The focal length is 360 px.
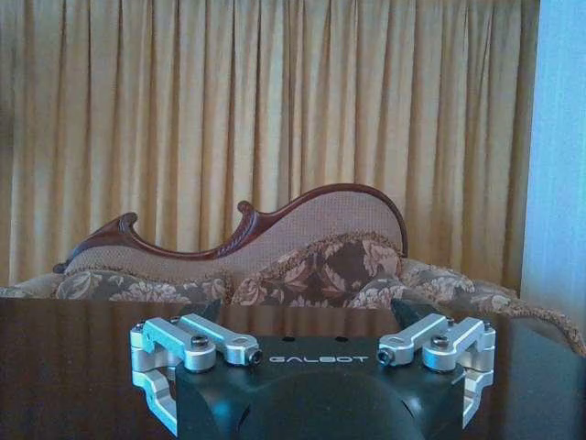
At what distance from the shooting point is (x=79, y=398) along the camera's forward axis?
0.30 m

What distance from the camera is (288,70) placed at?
2.22 m

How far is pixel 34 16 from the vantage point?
2130 millimetres

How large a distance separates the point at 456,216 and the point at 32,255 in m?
2.68

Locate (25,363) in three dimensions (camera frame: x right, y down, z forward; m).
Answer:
(-0.267, 0.142, 0.359)

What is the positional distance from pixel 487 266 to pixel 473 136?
0.87 meters

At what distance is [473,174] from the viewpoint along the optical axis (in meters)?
2.37

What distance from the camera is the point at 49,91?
84.98 inches

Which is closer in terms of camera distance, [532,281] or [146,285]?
[146,285]

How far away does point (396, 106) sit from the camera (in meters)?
2.30

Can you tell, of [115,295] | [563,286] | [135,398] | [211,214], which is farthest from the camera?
[211,214]

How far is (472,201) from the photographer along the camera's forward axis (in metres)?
2.38

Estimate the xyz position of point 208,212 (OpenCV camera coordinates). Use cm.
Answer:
(-50.6, -6.4, 225.2)

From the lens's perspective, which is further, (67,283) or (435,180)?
(435,180)

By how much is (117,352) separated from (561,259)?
1.97 meters

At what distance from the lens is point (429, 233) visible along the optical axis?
2347 mm

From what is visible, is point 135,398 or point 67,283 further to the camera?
point 67,283

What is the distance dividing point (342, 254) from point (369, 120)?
116.6cm

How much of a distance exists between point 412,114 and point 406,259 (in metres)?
1.10

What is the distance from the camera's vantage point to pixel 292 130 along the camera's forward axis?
7.405 feet

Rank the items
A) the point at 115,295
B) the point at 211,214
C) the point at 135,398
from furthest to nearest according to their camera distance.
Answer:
the point at 211,214 → the point at 115,295 → the point at 135,398

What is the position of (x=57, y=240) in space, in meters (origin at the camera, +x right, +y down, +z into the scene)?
(-1.454, 0.114, 2.231)

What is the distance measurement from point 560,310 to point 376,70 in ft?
5.49
